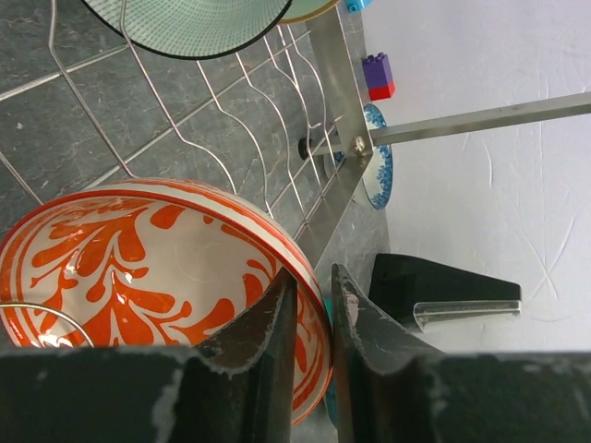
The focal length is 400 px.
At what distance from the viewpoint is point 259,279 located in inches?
6.47

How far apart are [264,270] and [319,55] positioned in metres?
0.243

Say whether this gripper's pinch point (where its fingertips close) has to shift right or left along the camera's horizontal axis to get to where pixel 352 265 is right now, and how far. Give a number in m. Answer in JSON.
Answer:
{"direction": "right", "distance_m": 0.068}

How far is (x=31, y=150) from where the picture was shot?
18.9cm

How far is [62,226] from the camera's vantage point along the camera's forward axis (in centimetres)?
14.3

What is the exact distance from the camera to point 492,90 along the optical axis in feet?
1.862

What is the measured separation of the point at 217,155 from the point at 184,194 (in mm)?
183

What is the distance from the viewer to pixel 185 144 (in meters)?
0.272

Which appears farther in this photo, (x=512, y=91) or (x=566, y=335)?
(x=566, y=335)

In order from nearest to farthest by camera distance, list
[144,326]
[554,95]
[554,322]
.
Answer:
1. [144,326]
2. [554,95]
3. [554,322]

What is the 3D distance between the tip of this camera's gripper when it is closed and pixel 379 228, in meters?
0.494

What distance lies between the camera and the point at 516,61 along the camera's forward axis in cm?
54.4

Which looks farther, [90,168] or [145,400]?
[90,168]

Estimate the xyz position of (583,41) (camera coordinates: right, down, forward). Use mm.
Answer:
(382, -239, 504)

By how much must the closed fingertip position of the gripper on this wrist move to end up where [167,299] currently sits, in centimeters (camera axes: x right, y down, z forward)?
(-6.0, 1.4, 2.2)

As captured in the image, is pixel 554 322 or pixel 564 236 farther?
pixel 554 322

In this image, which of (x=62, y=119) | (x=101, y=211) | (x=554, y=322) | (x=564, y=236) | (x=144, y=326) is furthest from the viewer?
(x=554, y=322)

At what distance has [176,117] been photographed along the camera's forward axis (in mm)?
266

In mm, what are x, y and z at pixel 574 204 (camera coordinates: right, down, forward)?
(409, -25, 558)

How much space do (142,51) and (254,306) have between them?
0.206 metres

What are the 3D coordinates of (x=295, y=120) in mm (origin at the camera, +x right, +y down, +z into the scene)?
(0, -101, 402)

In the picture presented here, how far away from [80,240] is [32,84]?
9.1 centimetres

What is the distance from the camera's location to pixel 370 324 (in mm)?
87

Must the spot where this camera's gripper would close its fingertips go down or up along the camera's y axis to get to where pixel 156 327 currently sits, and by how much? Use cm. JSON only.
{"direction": "down", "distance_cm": 2.6}

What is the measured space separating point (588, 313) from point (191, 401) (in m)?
0.731

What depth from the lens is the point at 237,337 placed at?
0.081m

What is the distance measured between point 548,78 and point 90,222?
607mm
